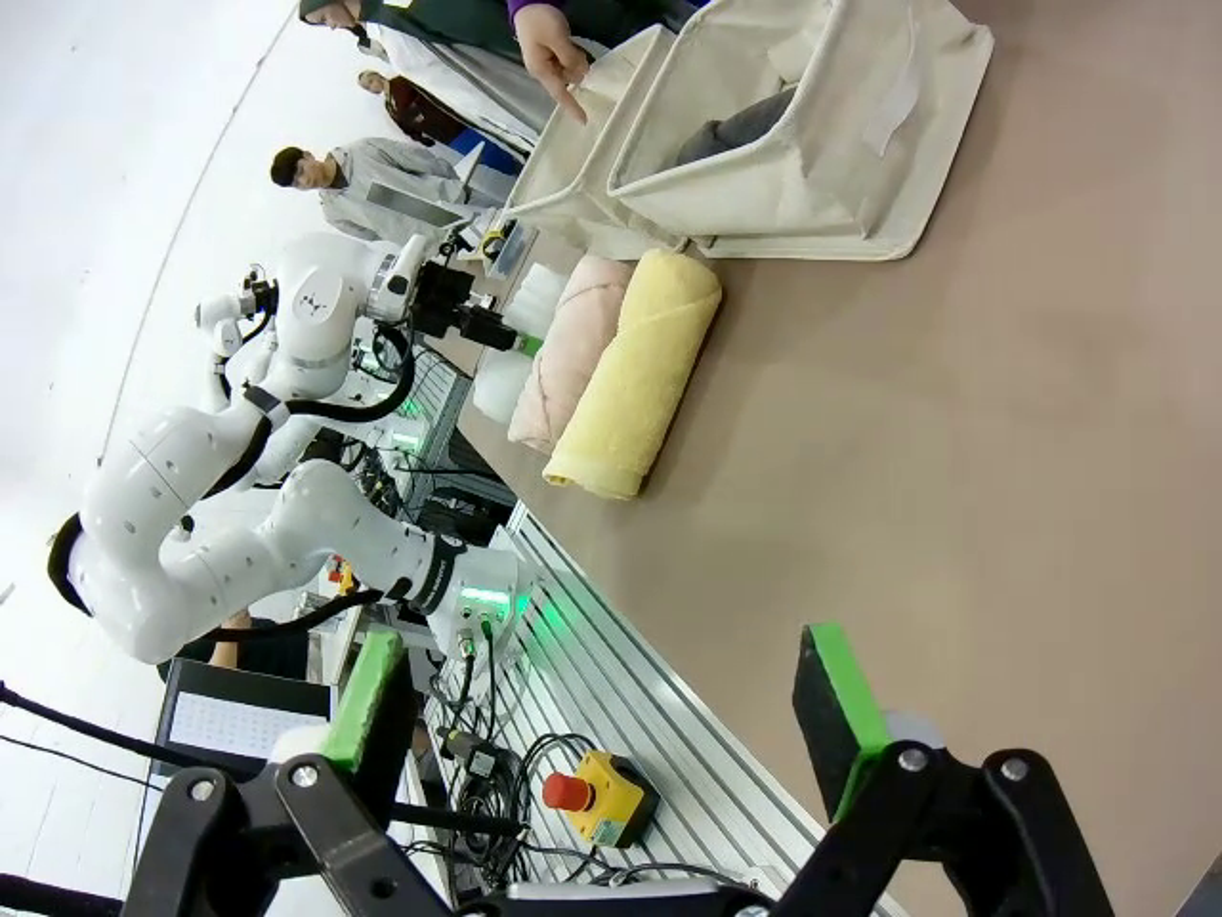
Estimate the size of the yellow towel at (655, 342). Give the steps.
Physical span ≈ 21.0 cm
Endpoints: (588, 490), (693, 259)
Span in the image = √((693 - 588)² + (490 - 259)²) = 254 px
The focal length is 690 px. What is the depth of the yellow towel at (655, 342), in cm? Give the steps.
Distance = focal length · physical span / span in the image = 690 · 21.0 / 254 = 57.0 cm
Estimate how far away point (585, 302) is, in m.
0.696
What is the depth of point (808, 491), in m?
0.429
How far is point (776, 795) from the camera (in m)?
0.535
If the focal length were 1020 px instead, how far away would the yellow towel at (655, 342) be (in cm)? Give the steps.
Distance = focal length · physical span / span in the image = 1020 · 21.0 / 254 = 84.3 cm
